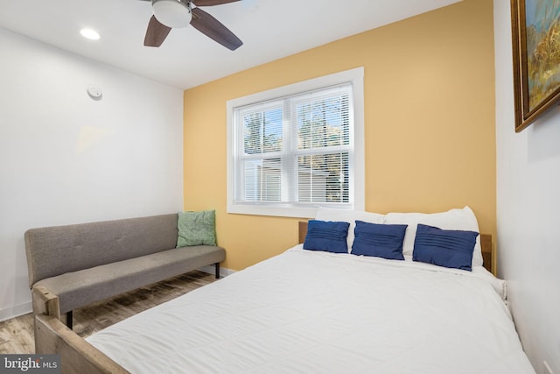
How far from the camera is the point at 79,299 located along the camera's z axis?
2189mm

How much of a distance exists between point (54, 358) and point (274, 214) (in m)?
2.39

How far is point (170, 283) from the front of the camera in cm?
340

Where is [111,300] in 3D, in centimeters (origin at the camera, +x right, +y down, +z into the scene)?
(-190, 128, 285)

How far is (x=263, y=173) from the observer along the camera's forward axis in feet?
11.1

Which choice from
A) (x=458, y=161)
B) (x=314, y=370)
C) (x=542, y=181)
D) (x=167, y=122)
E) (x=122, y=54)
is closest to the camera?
(x=314, y=370)

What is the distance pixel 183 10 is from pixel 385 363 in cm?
218

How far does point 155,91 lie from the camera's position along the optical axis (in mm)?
3781

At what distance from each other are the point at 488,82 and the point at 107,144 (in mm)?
4093

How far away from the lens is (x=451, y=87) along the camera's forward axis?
2.20 metres

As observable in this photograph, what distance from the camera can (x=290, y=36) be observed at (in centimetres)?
268

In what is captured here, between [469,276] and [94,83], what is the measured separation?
423 centimetres

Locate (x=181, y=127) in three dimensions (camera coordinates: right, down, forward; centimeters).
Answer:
(-162, -98, 415)

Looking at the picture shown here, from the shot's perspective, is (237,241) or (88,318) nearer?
(88,318)

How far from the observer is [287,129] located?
3.14 m

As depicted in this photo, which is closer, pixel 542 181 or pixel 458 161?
pixel 542 181

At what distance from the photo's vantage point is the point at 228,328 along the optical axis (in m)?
1.08

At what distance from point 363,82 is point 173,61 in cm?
233

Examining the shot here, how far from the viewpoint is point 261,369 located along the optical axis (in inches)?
32.9

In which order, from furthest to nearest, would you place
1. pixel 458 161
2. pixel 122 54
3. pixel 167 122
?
pixel 167 122
pixel 122 54
pixel 458 161

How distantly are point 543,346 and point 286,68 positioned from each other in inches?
123

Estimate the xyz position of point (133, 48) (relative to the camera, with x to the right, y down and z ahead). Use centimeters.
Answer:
(-166, -156, 286)
